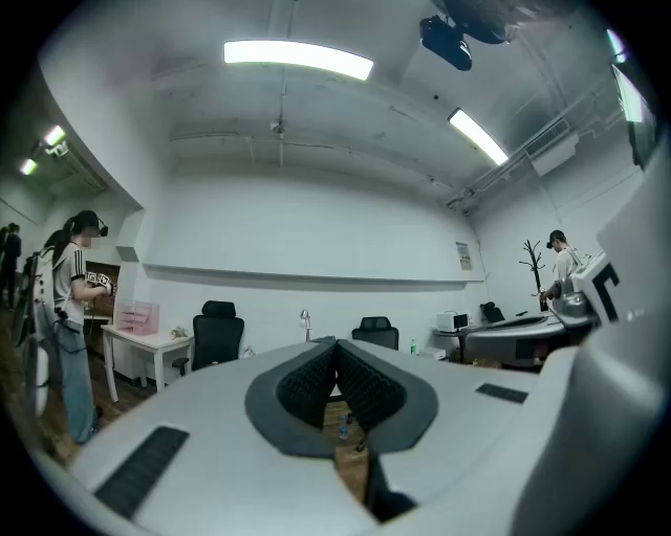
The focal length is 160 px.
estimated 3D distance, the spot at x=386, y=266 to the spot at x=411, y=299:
0.63 meters.
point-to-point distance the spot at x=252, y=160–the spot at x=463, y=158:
3.17 meters.
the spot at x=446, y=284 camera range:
2.28 meters.
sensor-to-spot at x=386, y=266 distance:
1.89 meters.
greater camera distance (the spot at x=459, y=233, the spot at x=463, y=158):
The spot at x=459, y=233.
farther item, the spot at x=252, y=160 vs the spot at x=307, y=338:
The spot at x=252, y=160.
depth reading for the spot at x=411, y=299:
2.02 meters.
